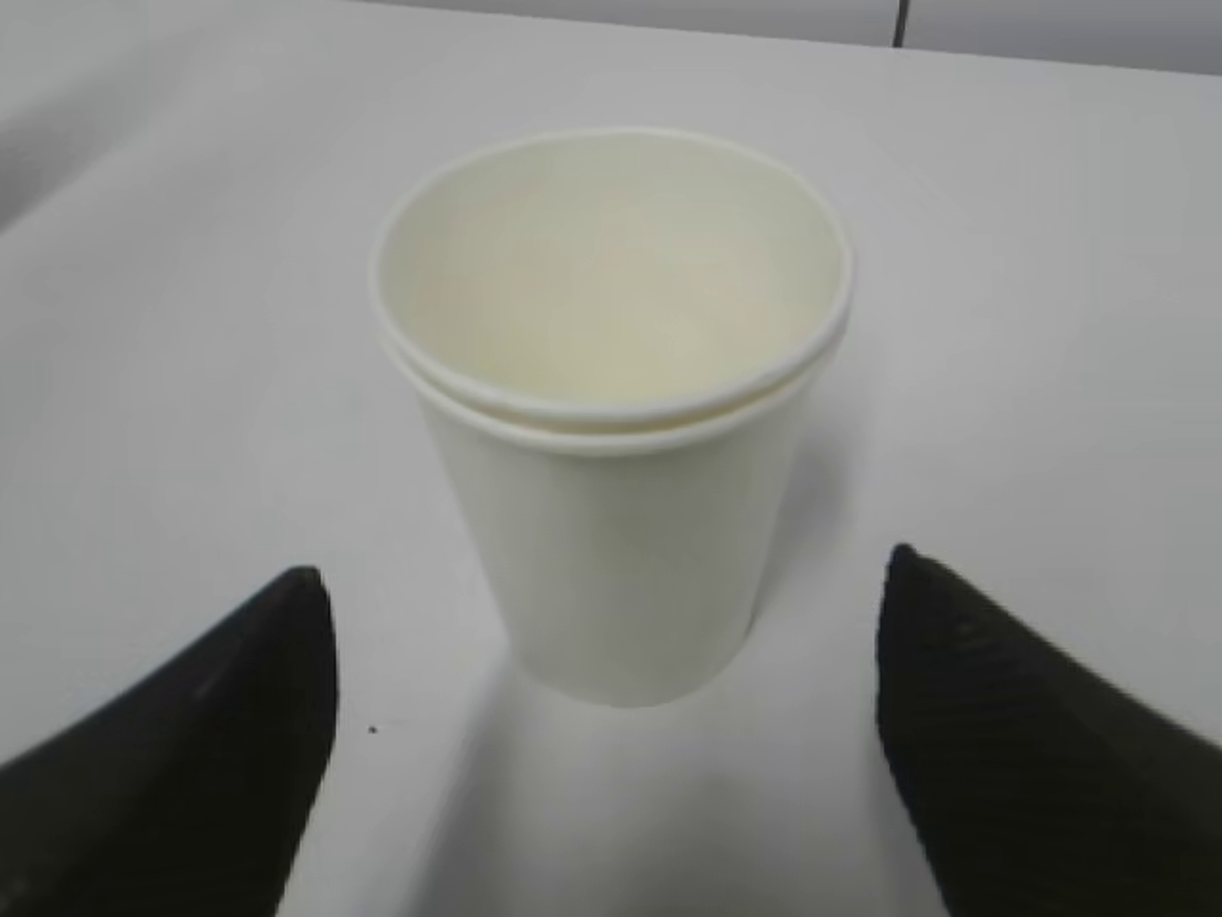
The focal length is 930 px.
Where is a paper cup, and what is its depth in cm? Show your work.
Position in the image: (613, 306)
Edges: (549, 135), (751, 612)
Size in pixels = sqrt((751 - 549)^2 + (612 - 135)^2) = 518 px
Real size ≈ 9.6 cm
Depth = focal length * real size / size in pixels = 930 * 9.6 / 518 = 17.2 cm
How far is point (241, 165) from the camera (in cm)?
35.0
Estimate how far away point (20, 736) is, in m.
0.183
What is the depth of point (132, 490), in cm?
23.1
